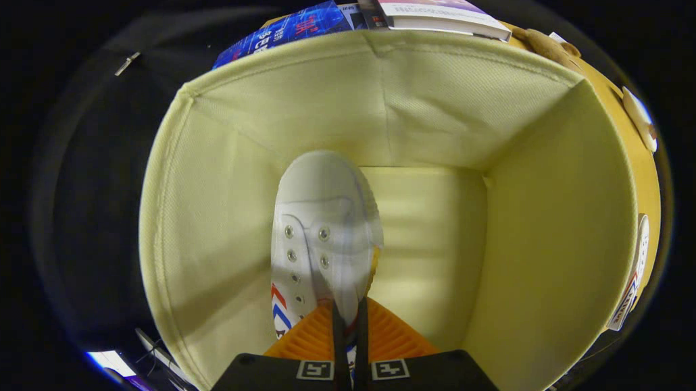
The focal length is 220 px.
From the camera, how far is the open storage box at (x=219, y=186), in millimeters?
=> 132 millimeters
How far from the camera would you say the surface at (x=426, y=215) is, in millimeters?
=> 203 millimeters
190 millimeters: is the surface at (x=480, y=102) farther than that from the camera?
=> Nope
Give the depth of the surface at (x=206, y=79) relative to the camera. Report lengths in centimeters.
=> 8.4 centimeters
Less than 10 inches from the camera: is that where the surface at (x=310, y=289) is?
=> Yep
